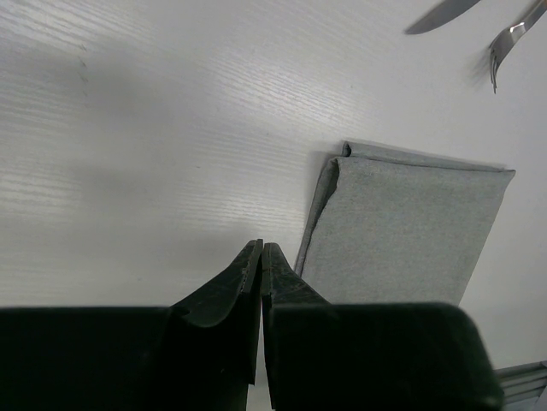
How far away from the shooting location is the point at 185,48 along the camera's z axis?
19.9 centimetres

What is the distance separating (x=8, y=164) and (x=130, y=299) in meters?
0.116

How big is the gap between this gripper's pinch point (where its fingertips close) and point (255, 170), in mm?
109

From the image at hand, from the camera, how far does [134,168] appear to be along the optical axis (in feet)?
0.695

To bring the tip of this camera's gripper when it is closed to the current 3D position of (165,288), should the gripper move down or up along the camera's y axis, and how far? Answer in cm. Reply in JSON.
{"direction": "down", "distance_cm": 4.3}

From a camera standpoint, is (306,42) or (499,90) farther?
(499,90)

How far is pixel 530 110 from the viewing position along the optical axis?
1.180 ft

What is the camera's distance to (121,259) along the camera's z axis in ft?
0.755

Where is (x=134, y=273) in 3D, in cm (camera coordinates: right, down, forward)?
(-10.1, 4.5, 23.8)

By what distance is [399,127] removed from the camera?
0.291m

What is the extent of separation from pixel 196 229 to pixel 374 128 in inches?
6.60

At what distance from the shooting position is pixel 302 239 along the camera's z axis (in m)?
0.291

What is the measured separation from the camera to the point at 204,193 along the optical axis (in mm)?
238

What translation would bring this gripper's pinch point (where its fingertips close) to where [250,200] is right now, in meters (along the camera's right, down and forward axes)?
(-0.013, -0.023, 0.106)

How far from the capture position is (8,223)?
0.194 metres

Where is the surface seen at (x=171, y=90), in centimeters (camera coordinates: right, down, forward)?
(-6.4, -7.4, 20.4)

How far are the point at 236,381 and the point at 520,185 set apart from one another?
1.517 ft

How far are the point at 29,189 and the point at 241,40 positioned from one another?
0.155 meters

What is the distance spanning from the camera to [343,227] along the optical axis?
0.301m

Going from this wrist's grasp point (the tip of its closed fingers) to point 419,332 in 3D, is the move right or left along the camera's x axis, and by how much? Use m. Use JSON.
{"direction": "right", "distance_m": 0.020}

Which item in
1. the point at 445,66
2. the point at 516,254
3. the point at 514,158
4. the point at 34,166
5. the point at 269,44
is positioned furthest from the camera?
the point at 516,254

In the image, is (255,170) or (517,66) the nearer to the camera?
(255,170)

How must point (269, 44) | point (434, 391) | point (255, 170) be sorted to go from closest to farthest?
point (434, 391) → point (269, 44) → point (255, 170)

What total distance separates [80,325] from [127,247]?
0.700 ft

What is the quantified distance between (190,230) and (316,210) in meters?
0.106

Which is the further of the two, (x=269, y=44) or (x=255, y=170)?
(x=255, y=170)

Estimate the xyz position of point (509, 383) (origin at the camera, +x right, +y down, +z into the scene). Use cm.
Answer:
(45.3, 33.4, 64.1)
